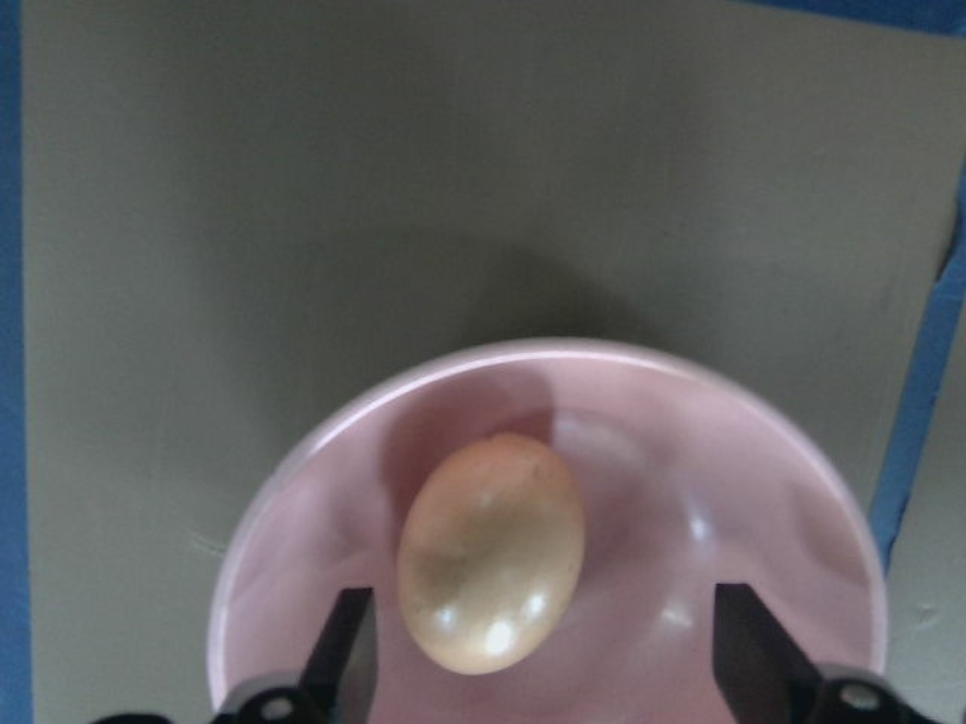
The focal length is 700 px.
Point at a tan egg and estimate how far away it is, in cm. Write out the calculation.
Pixel: (491, 549)
Edges: (491, 438), (491, 673)
Apparent size = 673 − 438 = 235 px
Physical size ≈ 5.3 cm
Depth = focal length × physical size / apparent size = 700 × 5.3 / 235 = 15.8 cm
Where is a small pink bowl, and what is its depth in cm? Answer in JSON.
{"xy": [726, 484], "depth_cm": 16.0}
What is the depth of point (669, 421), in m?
0.156
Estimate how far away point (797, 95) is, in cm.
16.8
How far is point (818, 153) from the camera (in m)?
0.171
